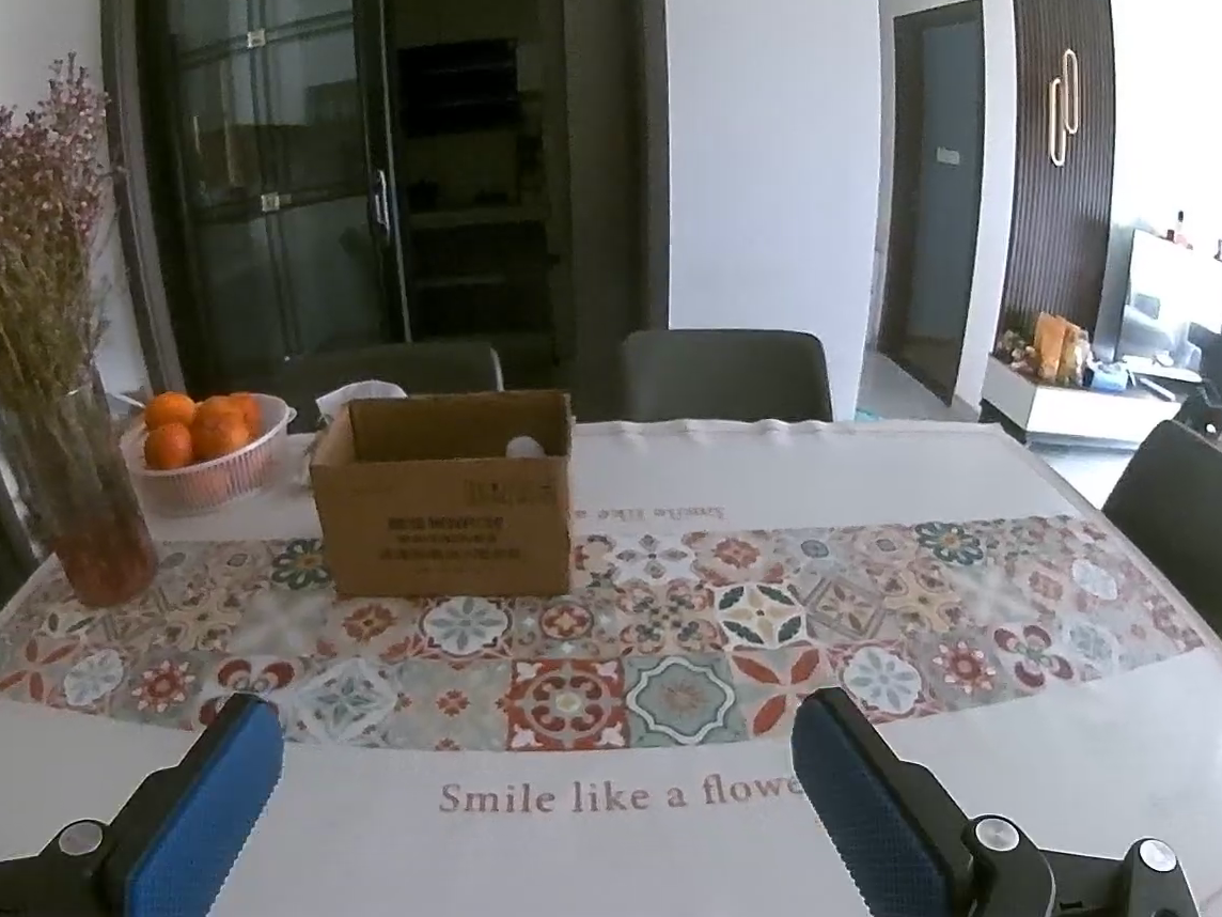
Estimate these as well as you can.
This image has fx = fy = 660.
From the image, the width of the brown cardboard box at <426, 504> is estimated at 23 cm.
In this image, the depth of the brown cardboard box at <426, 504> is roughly 58 cm.
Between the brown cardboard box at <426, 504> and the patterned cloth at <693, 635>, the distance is 27 cm.
